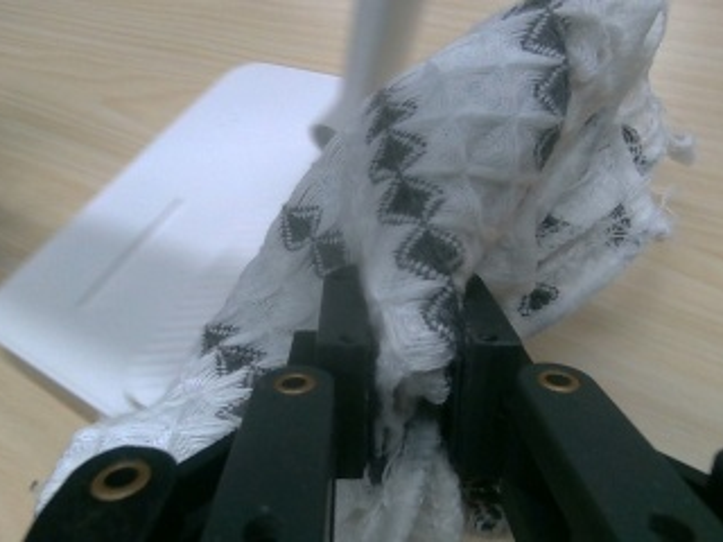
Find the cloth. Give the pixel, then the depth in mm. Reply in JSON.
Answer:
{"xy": [464, 193], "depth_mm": 79}

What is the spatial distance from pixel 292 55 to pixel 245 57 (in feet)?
0.09

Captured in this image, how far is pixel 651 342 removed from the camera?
15.7 centimetres

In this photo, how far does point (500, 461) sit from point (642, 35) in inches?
3.08

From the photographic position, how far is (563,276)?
0.12 metres

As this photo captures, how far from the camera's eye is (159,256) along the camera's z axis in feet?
0.58

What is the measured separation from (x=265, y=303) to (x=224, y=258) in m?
0.08

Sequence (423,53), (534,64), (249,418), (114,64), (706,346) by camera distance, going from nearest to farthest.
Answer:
(249,418) → (534,64) → (706,346) → (423,53) → (114,64)

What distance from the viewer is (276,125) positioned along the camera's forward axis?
21.3 cm

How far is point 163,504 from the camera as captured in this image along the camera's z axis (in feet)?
0.17

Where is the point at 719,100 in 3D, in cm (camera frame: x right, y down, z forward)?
(15.5, -7.4, 21.4)

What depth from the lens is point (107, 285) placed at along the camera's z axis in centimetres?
17.4

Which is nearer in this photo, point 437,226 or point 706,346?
point 437,226

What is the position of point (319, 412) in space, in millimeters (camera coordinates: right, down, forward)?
(-5, 18, 61)

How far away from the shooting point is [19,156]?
247mm

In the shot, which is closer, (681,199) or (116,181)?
(681,199)

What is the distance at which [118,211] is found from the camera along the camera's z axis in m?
0.20

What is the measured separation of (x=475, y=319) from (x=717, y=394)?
0.373 feet
